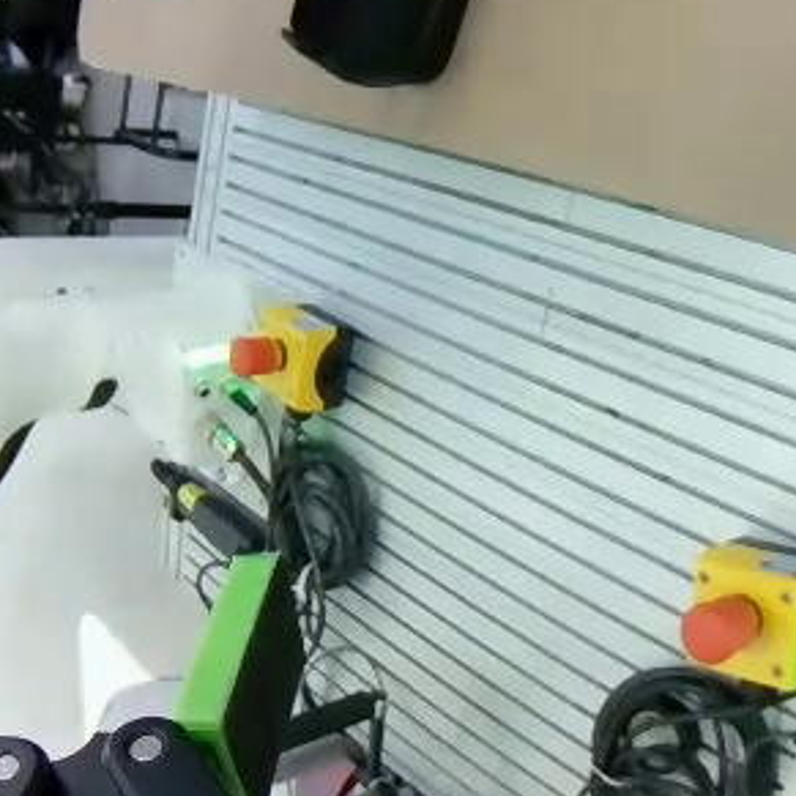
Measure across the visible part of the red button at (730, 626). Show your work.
True span ≈ 4.7 cm
Edge pixels: (682, 642), (758, 617)
Span in the image = √((758 - 682)² + (642 - 617)²) = 80 px
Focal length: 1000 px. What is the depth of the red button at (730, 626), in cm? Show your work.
Distance = focal length · true span / span in the image = 1000 · 4.7 / 80 = 58.8 cm
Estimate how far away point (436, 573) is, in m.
0.848
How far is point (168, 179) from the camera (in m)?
2.543
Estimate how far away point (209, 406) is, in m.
0.944
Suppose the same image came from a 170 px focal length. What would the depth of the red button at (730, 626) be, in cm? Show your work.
Distance = focal length · true span / span in the image = 170 · 4.7 / 80 = 10.0 cm
